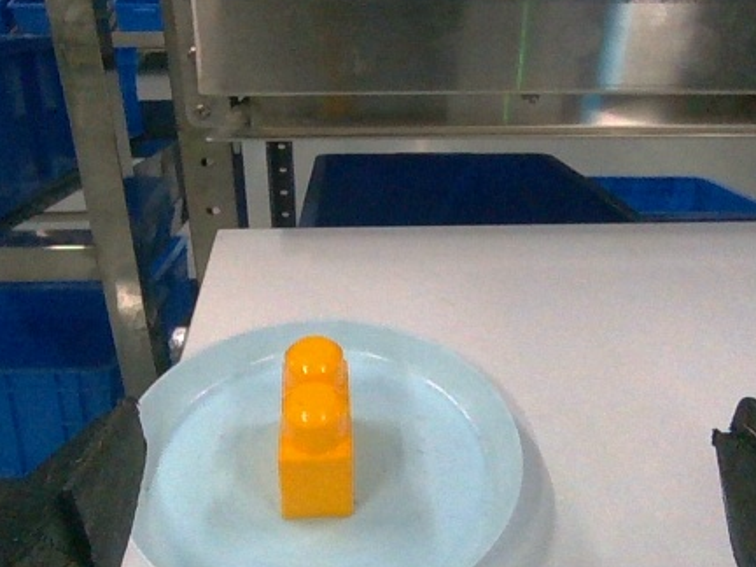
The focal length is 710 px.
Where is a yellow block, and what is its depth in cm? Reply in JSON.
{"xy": [314, 443], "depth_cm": 28.6}
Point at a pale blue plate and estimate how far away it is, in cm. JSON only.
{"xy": [440, 457], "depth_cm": 33.4}
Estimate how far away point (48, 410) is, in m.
0.91
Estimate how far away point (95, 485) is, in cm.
8.4
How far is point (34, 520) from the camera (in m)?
0.07
